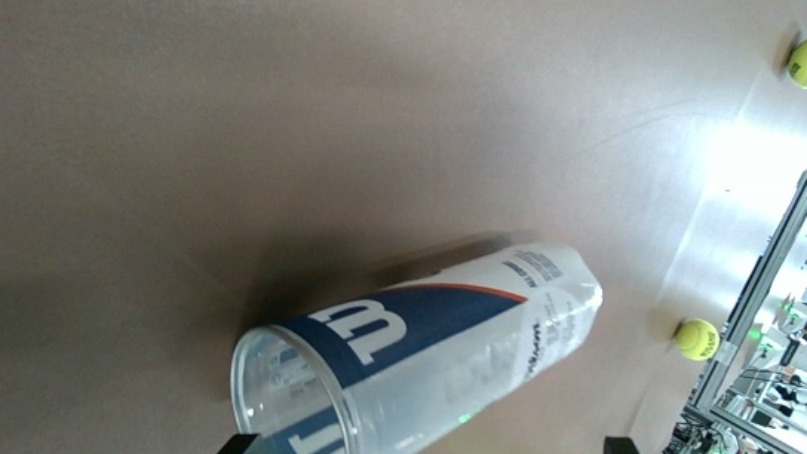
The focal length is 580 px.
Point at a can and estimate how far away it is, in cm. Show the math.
Pixel: (436, 361)
Edges: (377, 293), (462, 423)
Apparent size = sqrt((462 - 377)**2 + (423 - 293)**2) = 155 px
True size ~ 6.8 cm
Distance from the camera = focal length * true size / apparent size = 580 * 6.8 / 155 = 25.4 cm
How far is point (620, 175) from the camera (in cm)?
48.5
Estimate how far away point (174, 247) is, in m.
0.195
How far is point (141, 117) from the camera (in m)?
0.169
